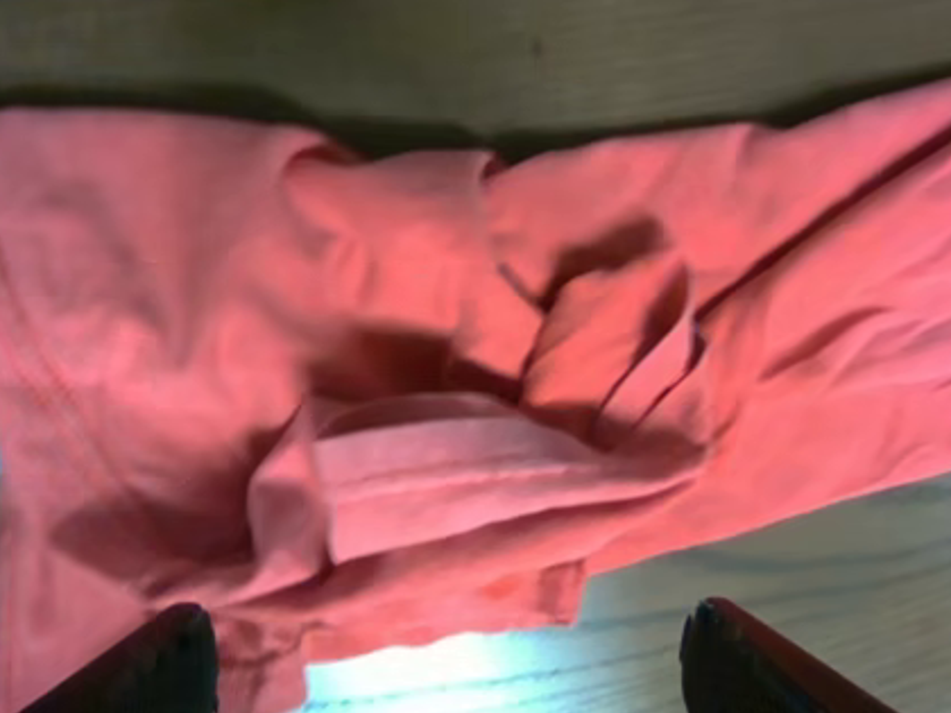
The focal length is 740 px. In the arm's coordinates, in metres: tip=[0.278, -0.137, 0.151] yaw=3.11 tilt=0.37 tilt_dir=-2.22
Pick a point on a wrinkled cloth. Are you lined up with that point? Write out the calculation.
Wrinkled cloth: at (392, 388)
Going straight down, the gripper lands at: (354, 431)
Offset right in the image ≈ 0.016 m
Offset up in the image ≈ 0.008 m
Image right, in the arm's axes = (cos(yaw), sin(yaw)) = (cos(3.11), sin(3.11)) = (-1.000, 0.032)
Image up, in the arm's axes = (-sin(yaw), cos(yaw)) = (-0.032, -1.000)
Move = offset right × image right + offset up × image up = 0.016 × (-1.000, 0.032) + 0.008 × (-0.032, -1.000) = (-0.016, -0.007) m
Target = tip + move = (0.278, -0.137) + (-0.016, -0.007) = (0.262, -0.144) m
Length of the move = √((-0.016)² + (-0.007)²) = 0.017 m
Lined up (within 0.02 m)? 0.017 < 0.02, so yes
